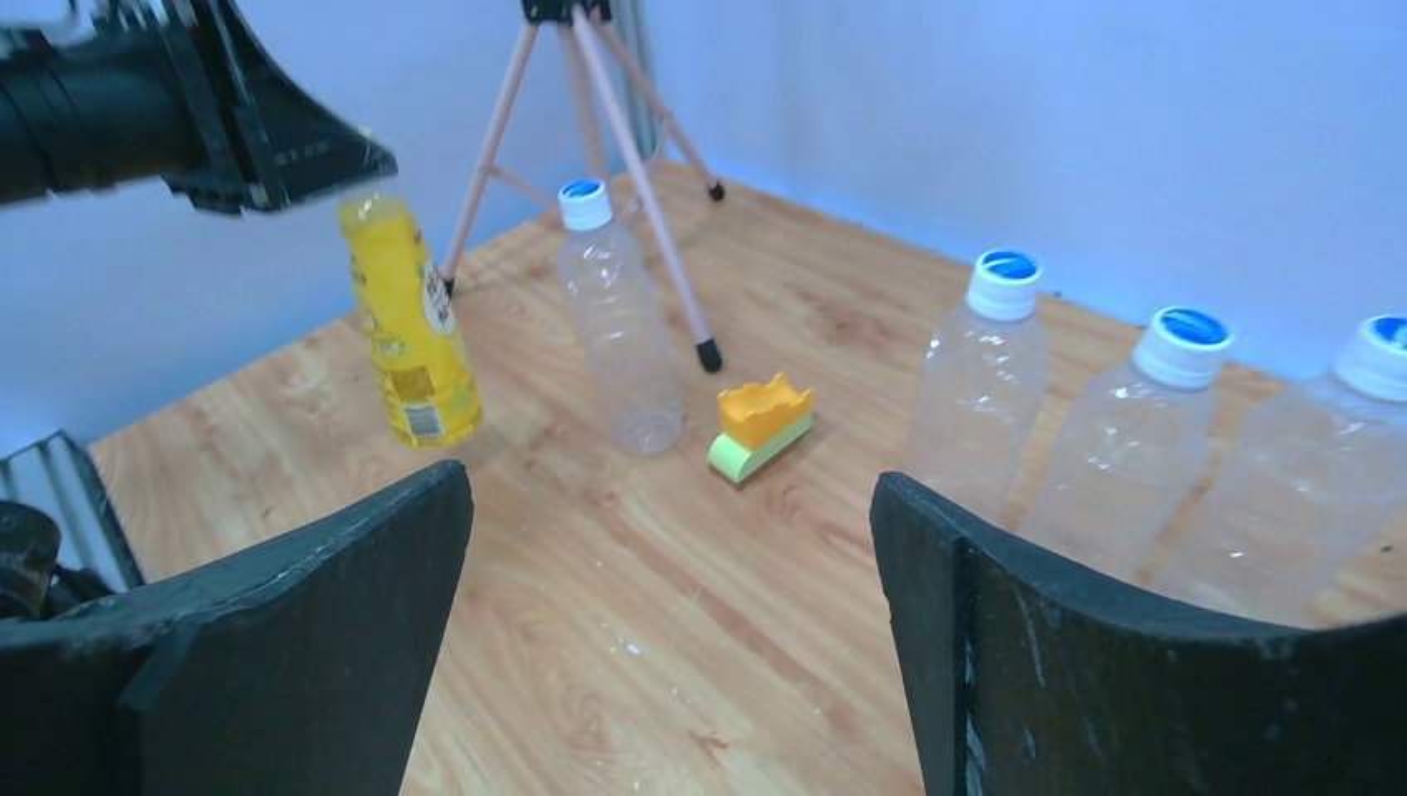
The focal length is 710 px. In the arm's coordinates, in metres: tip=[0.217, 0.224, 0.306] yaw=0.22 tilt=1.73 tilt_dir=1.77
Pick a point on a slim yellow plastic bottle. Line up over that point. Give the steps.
Slim yellow plastic bottle: pixel (407, 314)
Going straight down, the gripper lands: below the image
Error right in the image ≈ -0.189 m
Error up in the image ≈ 0.268 m
Image right, in the arm's axes = (cos(yaw), sin(yaw)) = (cos(0.22), sin(0.22)) = (0.976, 0.218)
Image up, in the arm's axes = (-sin(yaw), cos(yaw)) = (-0.218, 0.976)
Move = error right × image right + error up × image up = -0.189 × (0.976, 0.218) + 0.268 × (-0.218, 0.976) = (-0.243, 0.220) m
Goal = tip + move = (0.217, 0.224) + (-0.243, 0.220) = (-0.026, 0.444) m
Length of the move = √((-0.243)² + 0.220²) = 0.328 m
Lined up to begin with (within 0.02 m)? 0.328 ≥ 0.02, so no
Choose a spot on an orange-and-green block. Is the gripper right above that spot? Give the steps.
Orange-and-green block: pixel (764, 410)
Going straight down, the gripper lands: below the image
Error right in the image ≈ 0.029 m
Error up in the image ≈ 0.269 m
Image right, in the arm's axes = (cos(yaw), sin(yaw)) = (cos(0.22), sin(0.22)) = (0.976, 0.218)
Image up, in the arm's axes = (-sin(yaw), cos(yaw)) = (-0.218, 0.976)
Move = error right × image right + error up × image up = 0.029 × (0.976, 0.218) + 0.269 × (-0.218, 0.976) = (-0.030, 0.269) m
Goal = tip + move = (0.217, 0.224) + (-0.030, 0.269) = (0.187, 0.493) m
Length of the move = √((-0.030)² + 0.269²) = 0.271 m
Lined up (within 0.02 m)? 0.271 ≥ 0.02, so no
